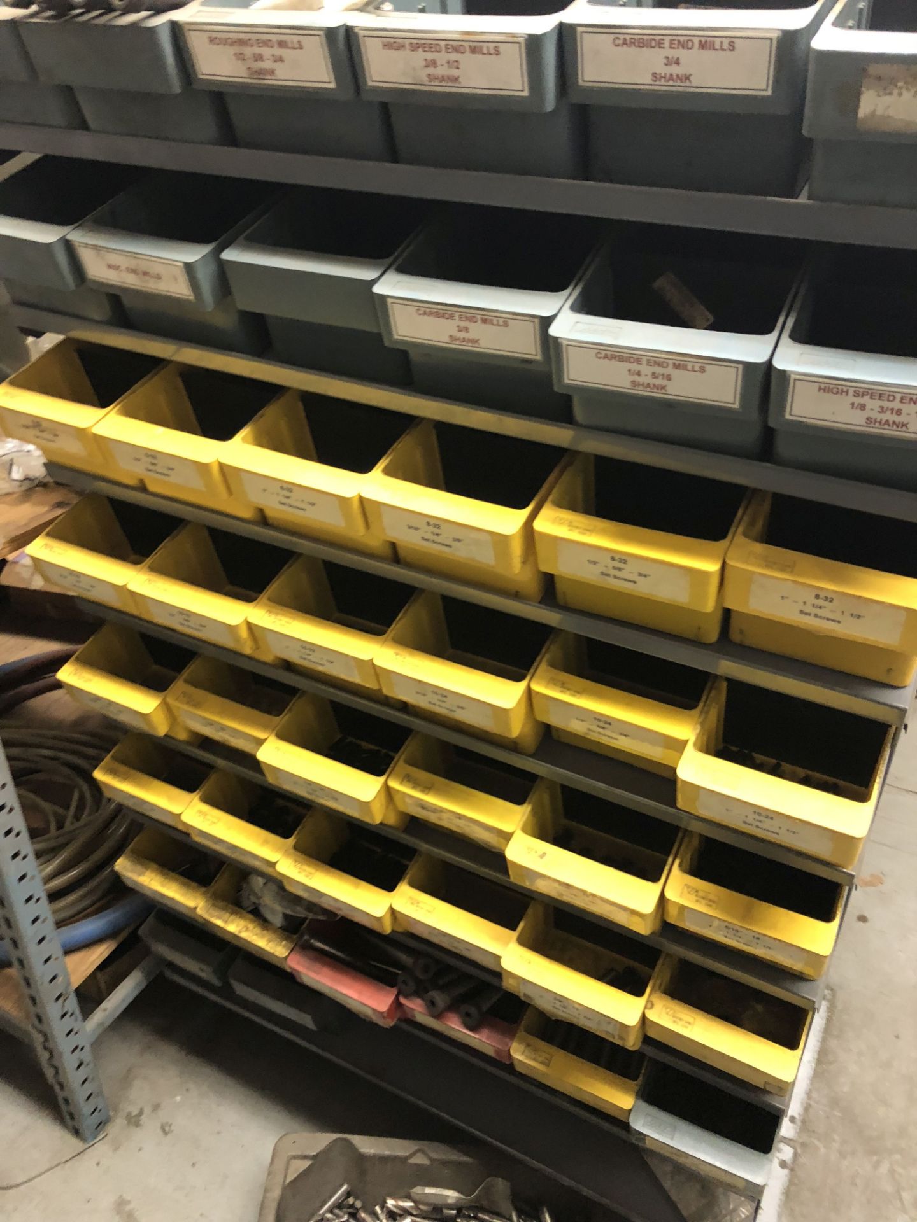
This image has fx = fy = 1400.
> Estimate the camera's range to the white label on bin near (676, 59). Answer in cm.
78.8
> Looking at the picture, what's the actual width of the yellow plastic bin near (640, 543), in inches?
5.4
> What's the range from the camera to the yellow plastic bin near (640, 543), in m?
0.973
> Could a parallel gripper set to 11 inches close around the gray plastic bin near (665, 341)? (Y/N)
Y
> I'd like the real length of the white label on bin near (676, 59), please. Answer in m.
0.109
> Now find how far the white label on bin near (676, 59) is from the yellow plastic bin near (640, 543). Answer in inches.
12.7
